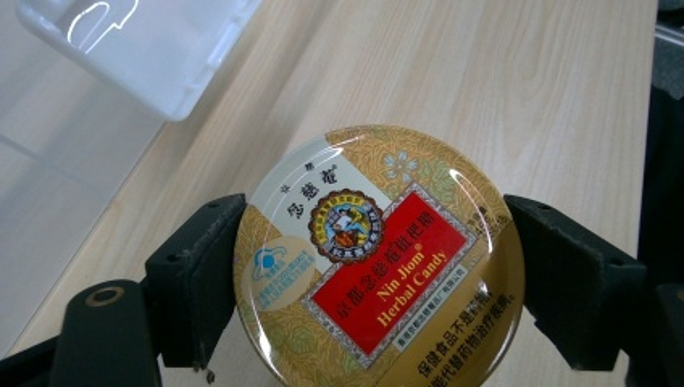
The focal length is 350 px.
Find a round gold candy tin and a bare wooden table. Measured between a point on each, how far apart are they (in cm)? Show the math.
Round gold candy tin: pixel (379, 233), depth ≈ 8.0 cm
Bare wooden table: pixel (515, 89), depth ≈ 19.9 cm
Gap in the image plane ≈ 11.3 cm
Depth gap = 19.9 − 8.0 = 11.9 cm
Total distance = √(gap in the image plane² + depth gap²) = √(11.3² + 11.9²) = 16.4 cm
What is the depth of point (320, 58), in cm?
19.5
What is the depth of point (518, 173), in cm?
18.1
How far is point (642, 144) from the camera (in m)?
0.194
